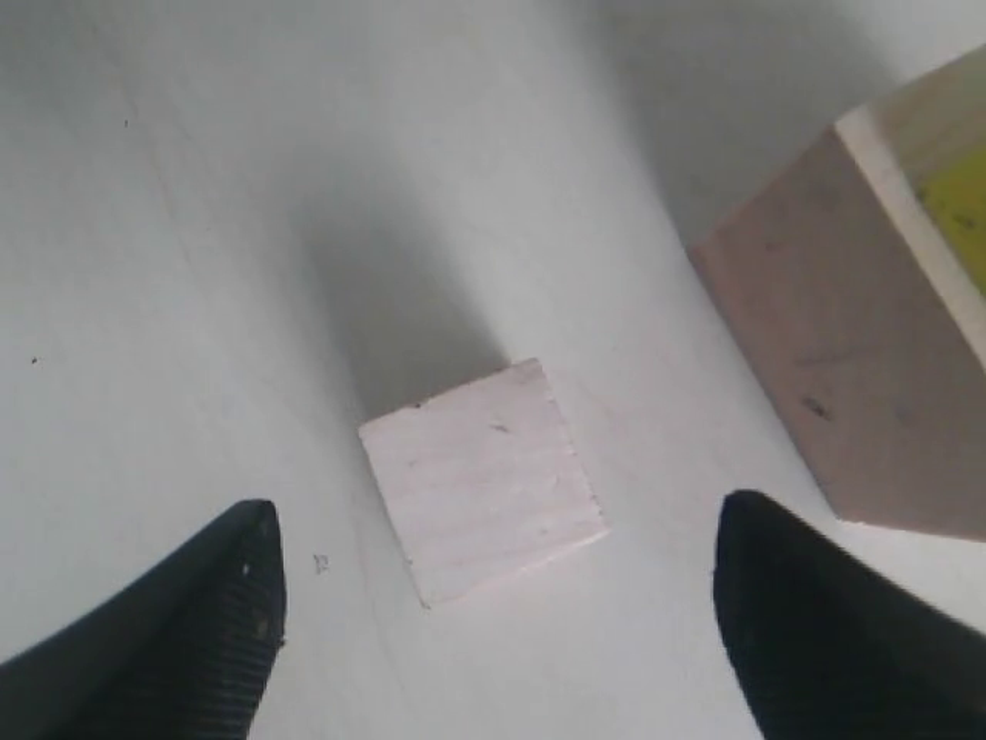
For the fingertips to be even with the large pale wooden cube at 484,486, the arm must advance 3.4 cm.
